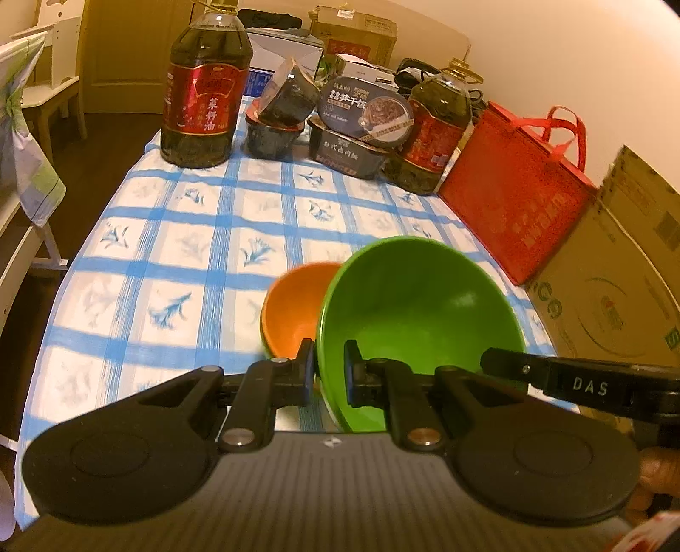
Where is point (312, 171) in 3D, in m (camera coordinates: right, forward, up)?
(-0.042, 0.665, 0.210)

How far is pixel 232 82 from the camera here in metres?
0.474

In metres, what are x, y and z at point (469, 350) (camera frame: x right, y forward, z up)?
(0.099, 0.206, -0.059)

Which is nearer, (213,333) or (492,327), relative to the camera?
(492,327)

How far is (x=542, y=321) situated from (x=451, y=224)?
0.308 metres

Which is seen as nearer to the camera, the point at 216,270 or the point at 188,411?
the point at 188,411

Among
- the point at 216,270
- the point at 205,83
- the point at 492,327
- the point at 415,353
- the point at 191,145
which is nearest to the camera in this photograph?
the point at 492,327

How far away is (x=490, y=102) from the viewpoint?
0.599 m

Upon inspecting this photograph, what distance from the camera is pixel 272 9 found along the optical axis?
4.029 ft

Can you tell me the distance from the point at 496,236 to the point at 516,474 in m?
0.708

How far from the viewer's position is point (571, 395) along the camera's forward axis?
0.117m

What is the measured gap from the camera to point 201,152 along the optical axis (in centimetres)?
54.2

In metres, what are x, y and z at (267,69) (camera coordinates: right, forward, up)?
(-0.205, 0.860, 0.641)

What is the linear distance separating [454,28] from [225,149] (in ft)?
5.764

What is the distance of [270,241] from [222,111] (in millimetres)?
270

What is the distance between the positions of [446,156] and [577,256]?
379 millimetres

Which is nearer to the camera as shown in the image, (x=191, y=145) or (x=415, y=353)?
(x=415, y=353)

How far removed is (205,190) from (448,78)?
575 mm

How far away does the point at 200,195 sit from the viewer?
504 mm

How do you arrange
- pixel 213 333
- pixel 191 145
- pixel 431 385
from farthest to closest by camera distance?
1. pixel 191 145
2. pixel 213 333
3. pixel 431 385

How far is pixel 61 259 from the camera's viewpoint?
28.87 inches

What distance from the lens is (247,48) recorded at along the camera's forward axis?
453 mm

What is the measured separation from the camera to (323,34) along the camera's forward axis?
1228 mm
